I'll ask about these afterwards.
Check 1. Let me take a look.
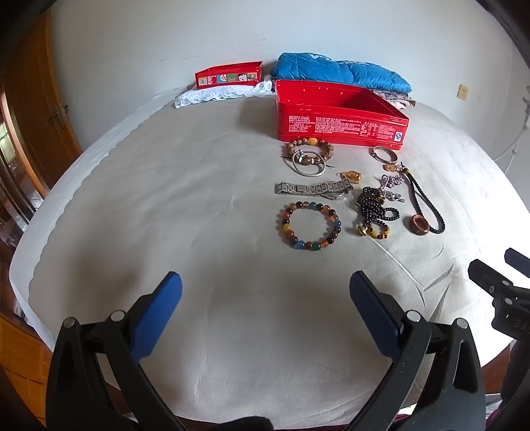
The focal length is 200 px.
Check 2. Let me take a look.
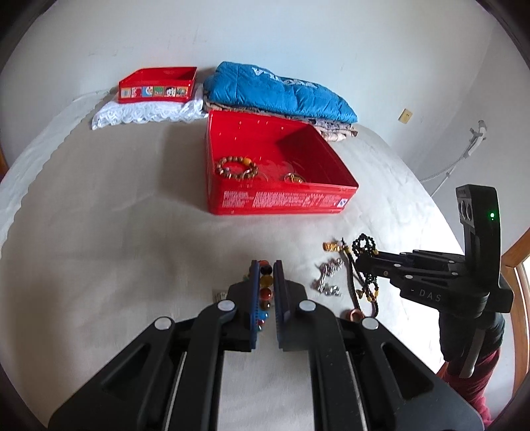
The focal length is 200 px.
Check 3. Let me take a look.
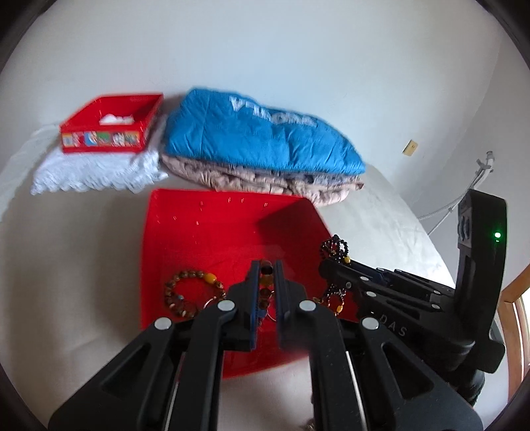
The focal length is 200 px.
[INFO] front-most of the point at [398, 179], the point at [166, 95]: The point at [166, 95]
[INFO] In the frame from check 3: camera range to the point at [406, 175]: 101 centimeters
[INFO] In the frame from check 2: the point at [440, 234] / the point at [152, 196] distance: 77 centimeters
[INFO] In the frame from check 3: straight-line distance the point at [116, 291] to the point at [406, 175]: 137 centimeters
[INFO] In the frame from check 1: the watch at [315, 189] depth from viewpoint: 25 centimeters
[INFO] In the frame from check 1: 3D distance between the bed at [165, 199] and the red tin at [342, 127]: 30 centimeters
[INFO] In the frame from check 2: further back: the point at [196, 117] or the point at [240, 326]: The point at [196, 117]
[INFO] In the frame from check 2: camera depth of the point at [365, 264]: 19 centimeters
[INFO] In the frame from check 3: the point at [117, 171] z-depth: 30 centimeters
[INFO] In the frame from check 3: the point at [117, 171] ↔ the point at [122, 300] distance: 24 centimeters
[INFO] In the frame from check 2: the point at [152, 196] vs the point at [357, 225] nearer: The point at [152, 196]
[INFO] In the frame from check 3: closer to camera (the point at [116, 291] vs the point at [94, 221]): The point at [116, 291]
